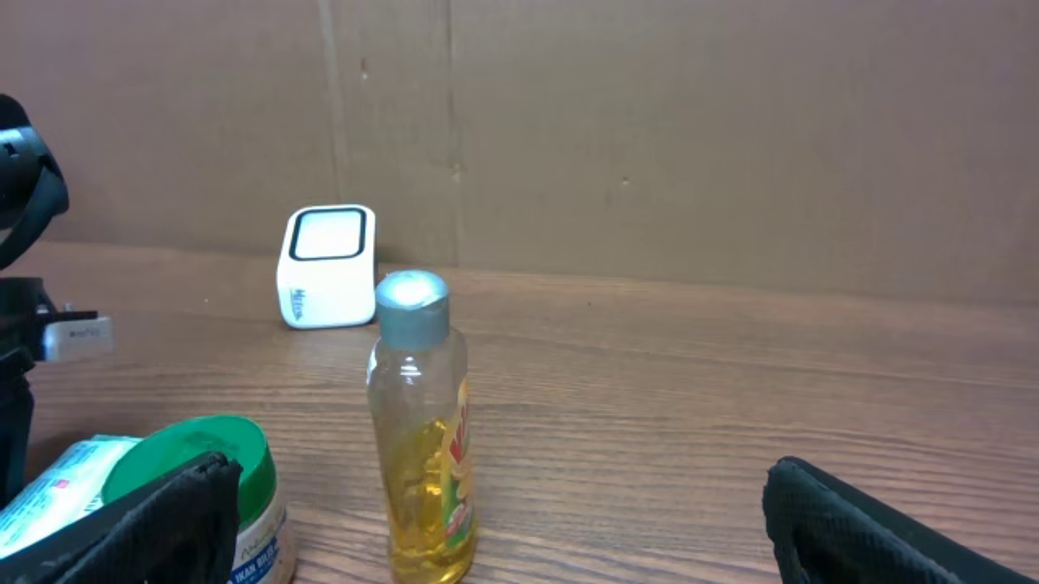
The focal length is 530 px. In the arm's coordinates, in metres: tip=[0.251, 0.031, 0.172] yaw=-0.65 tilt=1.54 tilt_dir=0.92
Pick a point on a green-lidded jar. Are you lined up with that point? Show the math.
Green-lidded jar: pixel (229, 435)
Spot straight below the gripper: below the picture
Error right in the picture ≈ -0.137 m
Error up in the picture ≈ 0.126 m
Picture right, in the arm's axes = (cos(yaw), sin(yaw)) = (cos(-0.65), sin(-0.65)) = (0.796, -0.605)
Picture up, in the arm's axes = (-sin(yaw), cos(yaw)) = (0.605, 0.796)
Move = error right · picture right + error up · picture up = -0.137 · (0.796, -0.605) + 0.126 · (0.605, 0.796) = (-0.033, 0.183) m
Goal = tip + move = (0.251, 0.031) + (-0.033, 0.183) = (0.218, 0.214) m
Length of the move = √((-0.033)² + 0.183²) = 0.186 m
Lined up (within 0.02 m)? 0.186 ≥ 0.02, so no
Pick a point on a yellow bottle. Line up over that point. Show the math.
Yellow bottle: pixel (419, 359)
Spot straight below the gripper: below the picture
Error right in the picture ≈ -0.040 m
Error up in the picture ≈ 0.119 m
Picture right, in the arm's axes = (cos(yaw), sin(yaw)) = (cos(-0.65), sin(-0.65)) = (0.796, -0.605)
Picture up, in the arm's axes = (-sin(yaw), cos(yaw)) = (0.605, 0.796)
Move = error right · picture right + error up · picture up = -0.040 · (0.796, -0.605) + 0.119 · (0.605, 0.796) = (0.040, 0.119) m
Goal = tip + move = (0.251, 0.031) + (0.040, 0.119) = (0.291, 0.150) m
Length of the move = √(0.040² + 0.119²) = 0.126 m
Lined up to begin with (within 0.02 m)? 0.126 ≥ 0.02, so no
